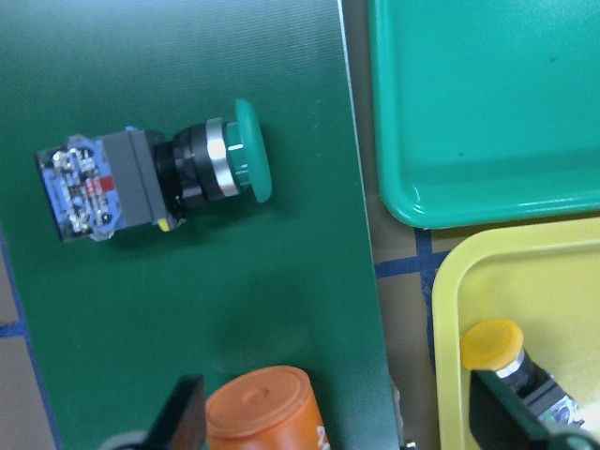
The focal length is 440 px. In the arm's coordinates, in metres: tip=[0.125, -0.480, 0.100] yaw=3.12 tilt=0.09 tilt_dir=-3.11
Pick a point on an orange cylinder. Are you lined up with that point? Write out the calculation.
Orange cylinder: pixel (267, 412)
Where the gripper would land: (322, 346)
Offset right in the picture: about -0.025 m
Offset up in the picture: about -0.010 m
Picture right, in the arm's axes = (cos(yaw), sin(yaw)) = (cos(3.12), sin(3.12)) = (-1.000, 0.022)
Picture up, in the arm's axes = (-sin(yaw), cos(yaw)) = (-0.022, -1.000)
Move = offset right * picture right + offset up * picture up = -0.025 * (-1.000, 0.022) + (-0.010) * (-0.022, -1.000) = (0.025, 0.009) m
Goal = tip + move = (0.125, -0.480) + (0.025, 0.009) = (0.150, -0.471) m
Distance to move = sqrt(0.025^2 + 0.009^2) = 0.027 m
Lined up (within 0.02 m)? 0.027 >= 0.02, so no
